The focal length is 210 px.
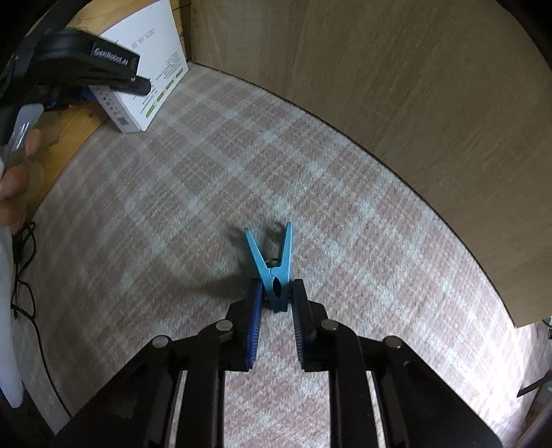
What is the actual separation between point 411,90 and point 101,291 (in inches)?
10.18

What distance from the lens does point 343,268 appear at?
12.7cm

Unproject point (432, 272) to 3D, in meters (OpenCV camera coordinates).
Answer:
(0.116, 0.033, 0.124)

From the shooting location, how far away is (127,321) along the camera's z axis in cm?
11.4

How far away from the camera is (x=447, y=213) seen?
0.130 metres

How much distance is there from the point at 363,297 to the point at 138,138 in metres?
0.232

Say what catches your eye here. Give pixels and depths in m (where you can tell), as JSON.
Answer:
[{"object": "checked tablecloth", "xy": [207, 172], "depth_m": 0.147}, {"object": "thin black cable", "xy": [24, 262]}, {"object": "blue clothespin", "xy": [274, 269], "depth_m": 0.119}]

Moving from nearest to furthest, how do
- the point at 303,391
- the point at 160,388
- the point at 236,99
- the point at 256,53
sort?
the point at 160,388
the point at 303,391
the point at 256,53
the point at 236,99

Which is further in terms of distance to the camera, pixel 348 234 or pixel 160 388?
pixel 348 234

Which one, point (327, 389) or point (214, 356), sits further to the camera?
point (327, 389)

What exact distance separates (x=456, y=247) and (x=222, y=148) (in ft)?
0.688

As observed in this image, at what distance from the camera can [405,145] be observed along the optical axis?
0.405 ft

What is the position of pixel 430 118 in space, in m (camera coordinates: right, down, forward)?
(0.096, -0.068, 0.094)

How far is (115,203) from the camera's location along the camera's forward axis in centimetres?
14.1

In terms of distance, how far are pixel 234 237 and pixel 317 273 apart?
57mm

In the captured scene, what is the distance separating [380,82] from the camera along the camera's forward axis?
0.100 metres

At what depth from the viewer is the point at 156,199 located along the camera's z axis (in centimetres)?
14.2

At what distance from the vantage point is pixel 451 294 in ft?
0.389
